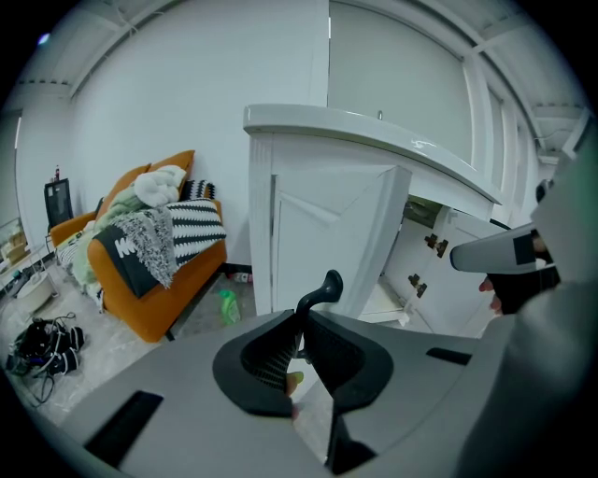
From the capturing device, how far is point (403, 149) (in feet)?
0.788

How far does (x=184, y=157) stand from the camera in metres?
0.596

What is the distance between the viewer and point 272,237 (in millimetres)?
347

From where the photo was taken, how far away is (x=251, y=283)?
92.1cm

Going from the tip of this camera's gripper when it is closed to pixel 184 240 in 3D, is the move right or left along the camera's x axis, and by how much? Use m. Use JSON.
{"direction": "left", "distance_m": 0.423}

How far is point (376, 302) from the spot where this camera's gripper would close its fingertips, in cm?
58.1

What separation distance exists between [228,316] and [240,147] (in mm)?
858

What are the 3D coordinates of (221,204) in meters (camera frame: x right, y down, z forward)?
(-0.467, -0.220, 0.789)

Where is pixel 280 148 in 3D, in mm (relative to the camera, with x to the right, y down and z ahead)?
(-37, -197, 270)

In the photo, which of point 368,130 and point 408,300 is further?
point 408,300

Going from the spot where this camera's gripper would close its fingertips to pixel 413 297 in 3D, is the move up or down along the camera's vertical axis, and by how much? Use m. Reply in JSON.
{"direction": "down", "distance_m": 0.180}

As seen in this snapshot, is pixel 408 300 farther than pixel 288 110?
Yes

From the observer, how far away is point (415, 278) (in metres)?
0.474

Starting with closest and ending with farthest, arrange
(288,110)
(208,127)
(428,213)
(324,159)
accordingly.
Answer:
(288,110), (324,159), (428,213), (208,127)

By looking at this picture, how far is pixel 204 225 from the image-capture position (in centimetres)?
55.5

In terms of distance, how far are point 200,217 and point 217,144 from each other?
1.542ft

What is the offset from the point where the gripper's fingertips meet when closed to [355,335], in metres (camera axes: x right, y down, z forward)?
(0.022, -0.003, -0.047)

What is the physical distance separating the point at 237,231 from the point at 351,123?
0.817 meters

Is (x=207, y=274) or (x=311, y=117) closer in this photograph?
(x=311, y=117)

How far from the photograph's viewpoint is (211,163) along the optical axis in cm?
69.4

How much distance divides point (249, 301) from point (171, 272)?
496mm

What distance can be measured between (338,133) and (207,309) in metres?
0.930

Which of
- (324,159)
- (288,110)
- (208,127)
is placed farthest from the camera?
(208,127)

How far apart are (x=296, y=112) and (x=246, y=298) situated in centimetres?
87.9

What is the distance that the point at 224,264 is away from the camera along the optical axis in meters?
0.945

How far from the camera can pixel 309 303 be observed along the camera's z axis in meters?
0.099

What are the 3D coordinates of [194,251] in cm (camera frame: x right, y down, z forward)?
(-40.8, 4.3, 48.5)
